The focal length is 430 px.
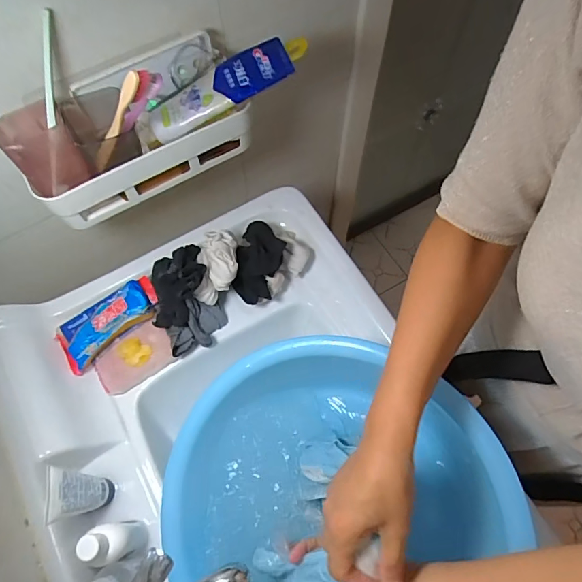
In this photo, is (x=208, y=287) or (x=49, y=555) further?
(x=208, y=287)

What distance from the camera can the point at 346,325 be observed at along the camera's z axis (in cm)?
61.2

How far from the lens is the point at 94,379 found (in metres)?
0.57

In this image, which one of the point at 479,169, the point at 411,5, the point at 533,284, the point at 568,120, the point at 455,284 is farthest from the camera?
the point at 411,5

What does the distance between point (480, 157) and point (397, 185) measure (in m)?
1.14

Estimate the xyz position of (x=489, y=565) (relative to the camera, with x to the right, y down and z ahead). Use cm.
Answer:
(15.9, 22.1, 35.2)

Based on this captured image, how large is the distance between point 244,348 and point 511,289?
0.35 meters

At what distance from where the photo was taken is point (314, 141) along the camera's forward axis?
2.543ft

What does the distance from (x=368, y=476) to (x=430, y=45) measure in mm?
997

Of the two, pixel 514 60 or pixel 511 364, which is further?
pixel 511 364

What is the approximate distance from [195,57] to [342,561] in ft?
1.74

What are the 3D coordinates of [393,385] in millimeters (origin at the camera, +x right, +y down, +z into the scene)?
(85, 80, 368)

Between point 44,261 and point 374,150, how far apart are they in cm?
91.6

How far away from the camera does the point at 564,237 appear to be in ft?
0.86

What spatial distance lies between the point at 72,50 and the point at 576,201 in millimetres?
472

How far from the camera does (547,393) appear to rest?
426mm

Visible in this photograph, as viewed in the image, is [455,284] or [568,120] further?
[455,284]

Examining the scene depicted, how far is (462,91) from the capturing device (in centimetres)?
119.3

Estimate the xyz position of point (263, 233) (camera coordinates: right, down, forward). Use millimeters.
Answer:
(-38, -78, 595)

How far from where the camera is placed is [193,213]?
2.514ft

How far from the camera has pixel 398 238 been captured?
4.930 feet

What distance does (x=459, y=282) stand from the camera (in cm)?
36.2

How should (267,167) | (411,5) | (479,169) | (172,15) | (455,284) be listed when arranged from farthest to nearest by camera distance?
(411,5) → (267,167) → (172,15) → (455,284) → (479,169)
